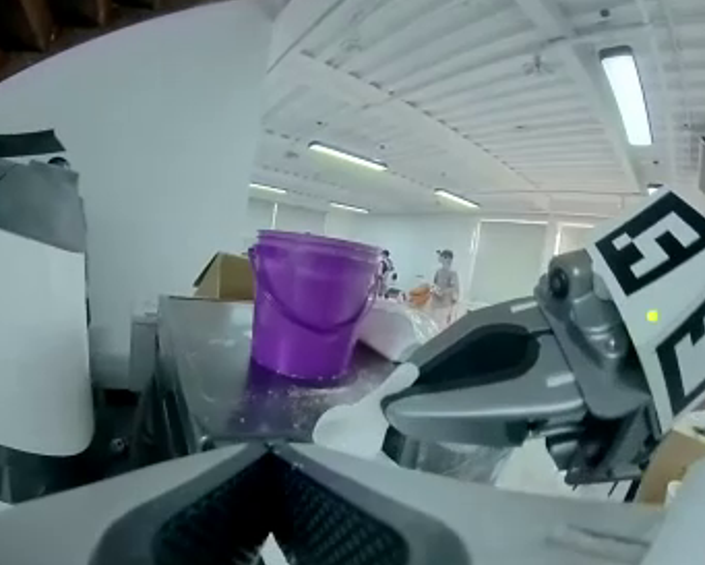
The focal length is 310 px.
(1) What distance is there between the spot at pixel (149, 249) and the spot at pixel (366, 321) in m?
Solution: 1.329
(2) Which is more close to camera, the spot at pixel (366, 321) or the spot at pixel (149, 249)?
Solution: spot at pixel (366, 321)
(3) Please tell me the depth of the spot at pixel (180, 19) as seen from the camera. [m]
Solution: 1.129
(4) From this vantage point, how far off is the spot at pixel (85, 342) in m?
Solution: 0.324
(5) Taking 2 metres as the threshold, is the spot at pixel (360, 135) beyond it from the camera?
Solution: Yes
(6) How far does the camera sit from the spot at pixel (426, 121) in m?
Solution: 3.205
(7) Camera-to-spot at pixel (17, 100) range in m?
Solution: 0.722
